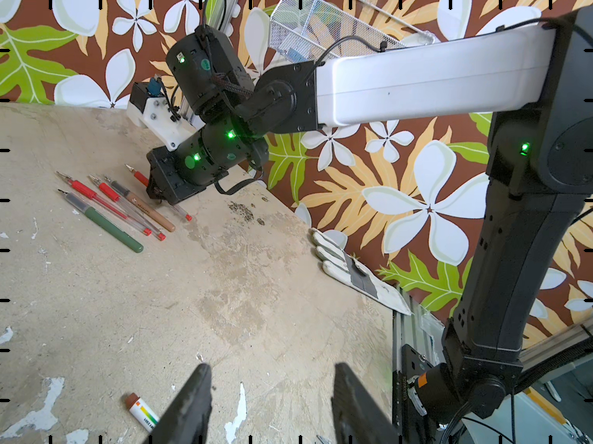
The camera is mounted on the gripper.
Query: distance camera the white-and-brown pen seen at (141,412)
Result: Maybe 214 millimeters.
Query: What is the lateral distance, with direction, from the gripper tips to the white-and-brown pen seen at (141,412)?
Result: Should be 106 millimeters left.
